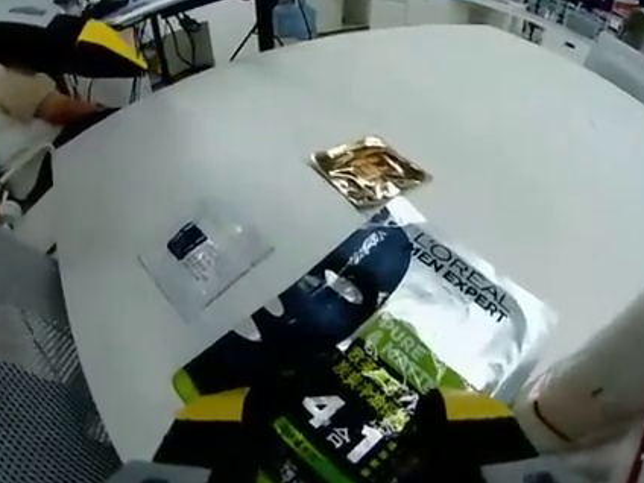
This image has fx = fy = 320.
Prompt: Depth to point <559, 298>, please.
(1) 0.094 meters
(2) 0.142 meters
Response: 2

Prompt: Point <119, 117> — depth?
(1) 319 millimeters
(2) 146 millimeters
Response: 1

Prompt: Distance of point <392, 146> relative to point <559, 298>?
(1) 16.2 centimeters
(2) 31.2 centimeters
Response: 1

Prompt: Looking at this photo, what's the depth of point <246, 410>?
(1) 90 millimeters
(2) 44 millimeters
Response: 1

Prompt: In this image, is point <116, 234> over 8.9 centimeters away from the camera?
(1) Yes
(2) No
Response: 1

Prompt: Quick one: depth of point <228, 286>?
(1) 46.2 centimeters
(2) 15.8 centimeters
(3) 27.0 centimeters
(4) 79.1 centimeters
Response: 2

